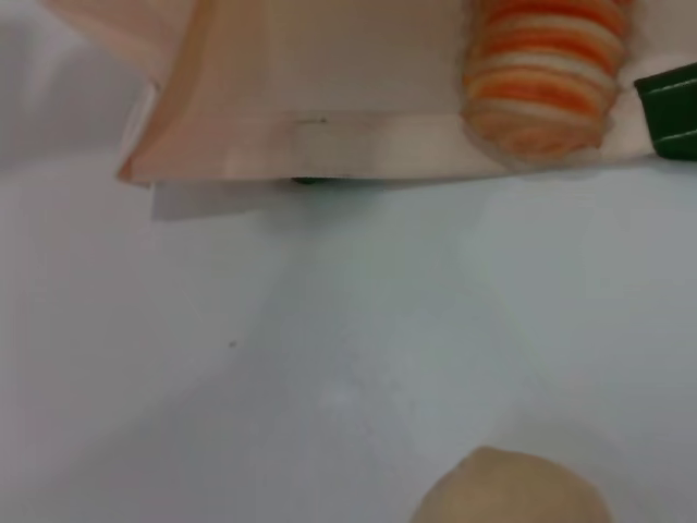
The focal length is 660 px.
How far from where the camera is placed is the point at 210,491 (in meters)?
0.243

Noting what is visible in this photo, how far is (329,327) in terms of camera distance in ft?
0.858

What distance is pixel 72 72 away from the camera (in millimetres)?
336

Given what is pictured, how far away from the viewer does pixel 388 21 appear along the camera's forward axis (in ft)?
0.944

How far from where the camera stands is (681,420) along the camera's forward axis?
22.9cm

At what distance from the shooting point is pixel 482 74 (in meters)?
0.252

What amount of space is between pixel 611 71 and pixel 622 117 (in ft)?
0.067

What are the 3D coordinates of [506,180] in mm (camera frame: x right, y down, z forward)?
(63, -34, 275)

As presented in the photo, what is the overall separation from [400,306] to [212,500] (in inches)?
3.93

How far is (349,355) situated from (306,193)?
0.250 feet

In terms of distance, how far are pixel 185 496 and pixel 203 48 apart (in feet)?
0.587

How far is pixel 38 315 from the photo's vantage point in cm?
28.4

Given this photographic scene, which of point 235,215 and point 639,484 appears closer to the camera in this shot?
point 639,484

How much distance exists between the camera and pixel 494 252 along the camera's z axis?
0.864 feet

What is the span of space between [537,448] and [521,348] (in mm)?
36

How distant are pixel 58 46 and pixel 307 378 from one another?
0.741 ft

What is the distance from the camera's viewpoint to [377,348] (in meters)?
0.255

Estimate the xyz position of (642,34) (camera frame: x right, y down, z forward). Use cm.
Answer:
(11.7, -9.4, 27.2)

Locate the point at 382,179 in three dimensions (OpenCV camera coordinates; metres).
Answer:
(0.012, -0.036, 0.285)
